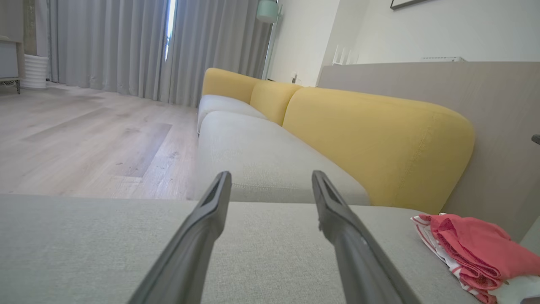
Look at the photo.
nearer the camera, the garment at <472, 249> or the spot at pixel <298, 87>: the garment at <472, 249>
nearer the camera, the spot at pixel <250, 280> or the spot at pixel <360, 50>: the spot at pixel <250, 280>
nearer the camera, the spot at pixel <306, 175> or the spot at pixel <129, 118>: the spot at pixel <306, 175>
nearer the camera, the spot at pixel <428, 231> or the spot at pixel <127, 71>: the spot at pixel <428, 231>
